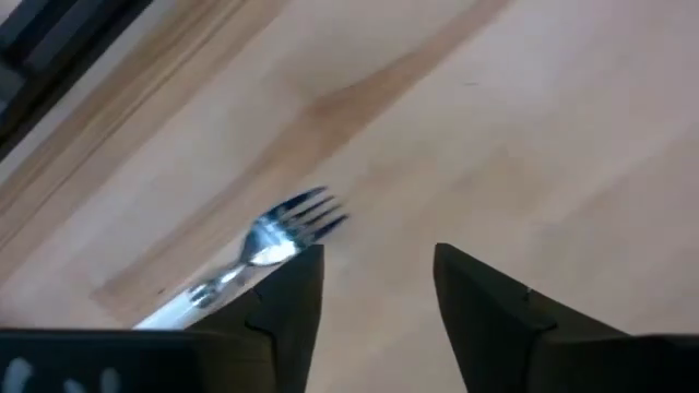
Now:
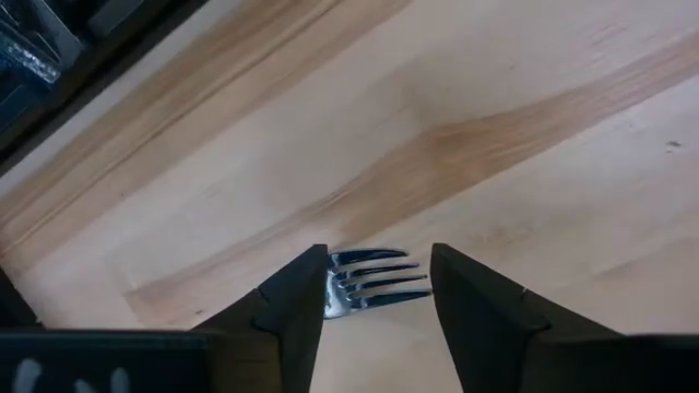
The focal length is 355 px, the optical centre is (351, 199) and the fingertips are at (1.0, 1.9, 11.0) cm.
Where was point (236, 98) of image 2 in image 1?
[161, 105]
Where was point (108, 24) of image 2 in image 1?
[42, 61]
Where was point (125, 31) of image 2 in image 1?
[58, 62]
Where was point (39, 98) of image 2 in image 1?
out of view
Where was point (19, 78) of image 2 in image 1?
out of view
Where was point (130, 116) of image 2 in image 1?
[72, 135]
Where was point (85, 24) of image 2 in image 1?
[22, 64]
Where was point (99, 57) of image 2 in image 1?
[37, 89]
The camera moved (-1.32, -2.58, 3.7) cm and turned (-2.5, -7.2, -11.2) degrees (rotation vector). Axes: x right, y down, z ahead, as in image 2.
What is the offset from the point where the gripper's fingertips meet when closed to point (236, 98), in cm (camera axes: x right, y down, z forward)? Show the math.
In image 1: (161, 105)
Lens distortion: small
With the camera's turn undone = (161, 105) rotated by (2.5, 7.2, 11.2) degrees = (235, 64)
Parallax in y = 64 − 98 = -34 px
Pixels from centre = 64 − 199 = -135 px
Depth = (focal length × move down − pixels from centre × move ahead) ÷ parallax = (355 × (-2.58) − (-135) × 3.7) ÷ (-34) = (-915.9 − (-499.5)) ÷ (-34) = -416.4 ÷ (-34) = 12.2 cm
Right of the camera = (x − centre x) × depth ÷ focal length = (236 − 351) × 12.2 ÷ 355 = -4.0 cm
Down from the camera = (y − centre y) × depth ÷ focal length = (98 − 199) × 12.2 ÷ 355 = -3.5 cm
From the fingertips = (right, down, depth) − fingertips = (-4.0, -3.5, 12.2) − (1.0, 1.9, 11.0) = (-5.0, -5.4, 1.2) cm
Between the fingers? no
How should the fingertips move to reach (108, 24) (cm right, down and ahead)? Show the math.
In image 1: (42, 61)
Lens distortion: small
With the camera's turn undone = (42, 61) rotated by (2.5, 7.2, 11.2) degrees = (138, 6)
Parallax in x = 138 − 108 = 30 px
Pixels from centre = 138 − 351 = -213 px
Depth = (focal length × move right − pixels from centre × move ahead) ÷ parallax = (355 × (-1.32) − (-213) × 3.7) ÷ 30 = (-468.6 − (-788.1)) ÷ 30 = 319.5 ÷ 30 = 10.7 cm
Right of the camera ≈ -7.5 cm
Down from the camera ≈ -5.3 cm
From the fingertips = (right, down, depth) − fingertips = (-7.5, -5.3, 10.7) − (1.0, 1.9, 11.0) = (-8.5, -7.2, -0.3) cm
Between the fingers? no
